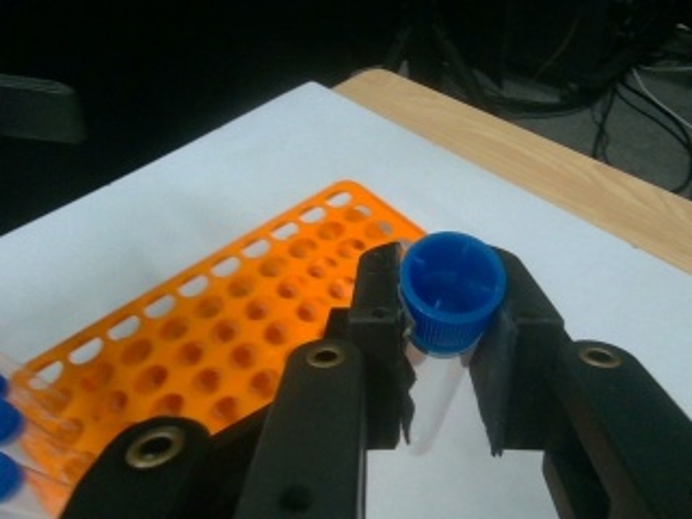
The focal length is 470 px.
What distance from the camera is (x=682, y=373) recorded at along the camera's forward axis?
0.831ft

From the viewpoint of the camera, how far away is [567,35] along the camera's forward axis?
129.6 cm

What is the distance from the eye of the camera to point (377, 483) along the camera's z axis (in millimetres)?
247

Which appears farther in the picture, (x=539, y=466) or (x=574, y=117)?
(x=574, y=117)

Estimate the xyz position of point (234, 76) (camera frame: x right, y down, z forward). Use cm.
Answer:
(-25.7, -42.8, 112.4)

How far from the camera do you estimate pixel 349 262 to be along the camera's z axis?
0.291 meters

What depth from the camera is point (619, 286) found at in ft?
0.980

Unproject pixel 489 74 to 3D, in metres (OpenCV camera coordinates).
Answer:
(0.457, -0.587, 1.449)

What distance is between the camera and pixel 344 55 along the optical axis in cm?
142.8

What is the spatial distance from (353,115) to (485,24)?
1.097 metres

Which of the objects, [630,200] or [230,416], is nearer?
[230,416]

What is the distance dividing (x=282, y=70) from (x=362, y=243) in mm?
1070

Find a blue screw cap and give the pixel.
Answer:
(448, 325)

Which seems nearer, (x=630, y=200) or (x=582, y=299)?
(x=582, y=299)

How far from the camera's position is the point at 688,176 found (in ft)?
4.002

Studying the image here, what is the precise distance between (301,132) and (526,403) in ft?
1.459

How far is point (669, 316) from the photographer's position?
0.912ft

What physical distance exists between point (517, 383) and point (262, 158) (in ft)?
1.387
